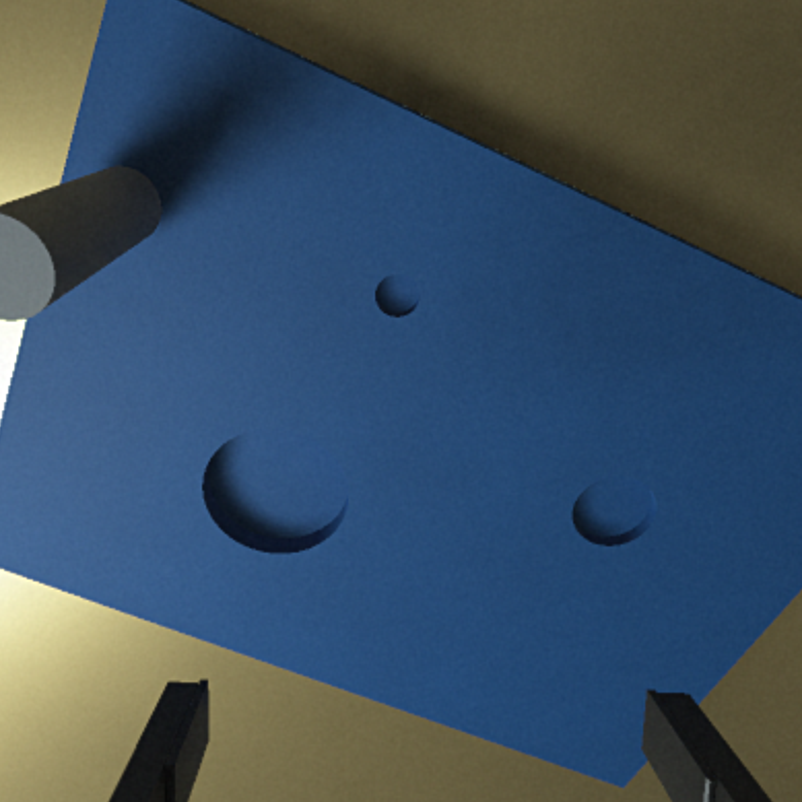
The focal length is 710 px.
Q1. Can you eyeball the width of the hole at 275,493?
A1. Roughly 4 cm

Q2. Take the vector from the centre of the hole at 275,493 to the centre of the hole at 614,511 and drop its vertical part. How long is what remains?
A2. Roughly 9 cm

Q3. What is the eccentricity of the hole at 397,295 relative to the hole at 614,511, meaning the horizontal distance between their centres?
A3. Roughly 8 cm

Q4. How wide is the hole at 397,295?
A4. Roughly 1 cm

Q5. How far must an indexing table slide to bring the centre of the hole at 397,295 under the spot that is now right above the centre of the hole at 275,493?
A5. Roughly 6 cm

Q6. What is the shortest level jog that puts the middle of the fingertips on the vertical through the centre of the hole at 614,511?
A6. Roughly 5 cm

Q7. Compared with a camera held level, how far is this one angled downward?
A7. Roughly 65 deg

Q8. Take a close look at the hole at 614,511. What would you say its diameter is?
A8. Roughly 2 cm

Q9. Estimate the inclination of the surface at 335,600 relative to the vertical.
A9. Roughly 90 deg

